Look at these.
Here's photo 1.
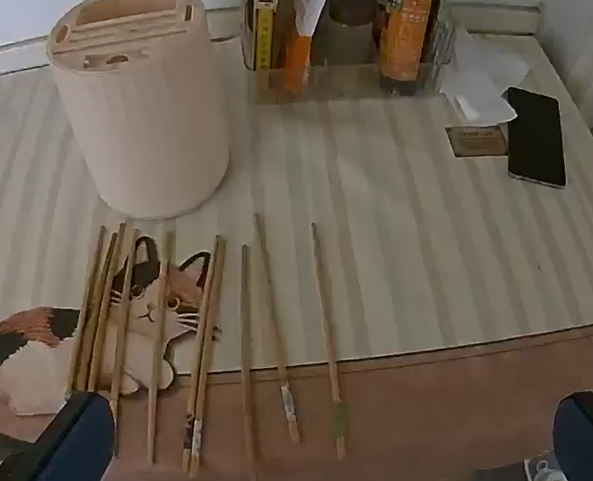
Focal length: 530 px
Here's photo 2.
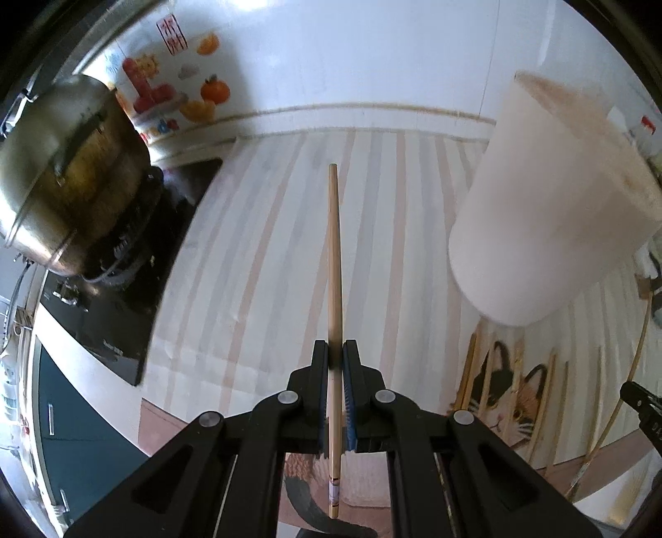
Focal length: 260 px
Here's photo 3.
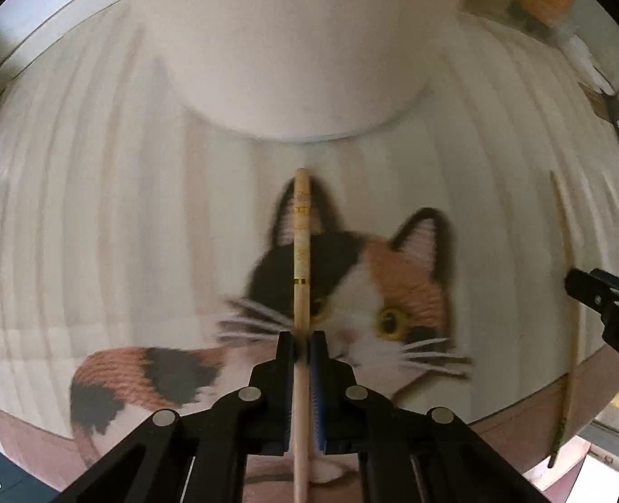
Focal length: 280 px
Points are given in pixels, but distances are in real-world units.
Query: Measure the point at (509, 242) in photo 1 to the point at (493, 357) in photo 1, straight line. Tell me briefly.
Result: Approximately 133 mm.
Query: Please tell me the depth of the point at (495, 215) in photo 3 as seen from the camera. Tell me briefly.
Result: That's 133 mm.
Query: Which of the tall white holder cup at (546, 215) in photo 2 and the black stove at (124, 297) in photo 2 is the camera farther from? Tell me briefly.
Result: I think the black stove.
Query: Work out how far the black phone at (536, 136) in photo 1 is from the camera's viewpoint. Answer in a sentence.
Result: The black phone at (536, 136) in photo 1 sits about 596 mm away.
